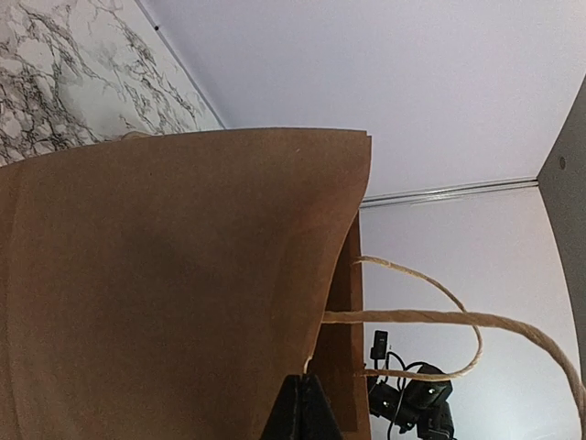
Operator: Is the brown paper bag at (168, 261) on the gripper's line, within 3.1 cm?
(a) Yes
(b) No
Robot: b
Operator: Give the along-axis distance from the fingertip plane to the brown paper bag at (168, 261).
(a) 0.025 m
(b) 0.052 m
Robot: b
